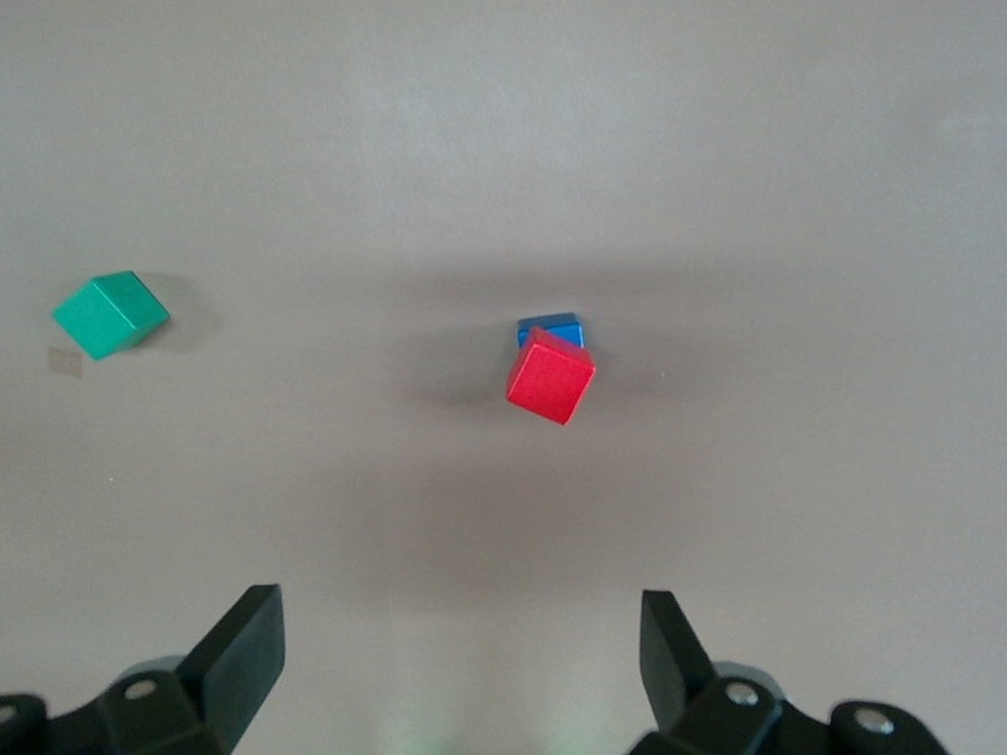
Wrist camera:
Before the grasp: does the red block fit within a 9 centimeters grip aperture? Yes.
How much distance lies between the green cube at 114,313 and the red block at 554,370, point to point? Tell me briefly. The distance from the green cube at 114,313 to the red block at 554,370 is 34.6 centimeters.
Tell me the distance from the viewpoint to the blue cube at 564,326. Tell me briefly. The depth of the blue cube at 564,326 is 47.5 centimeters.
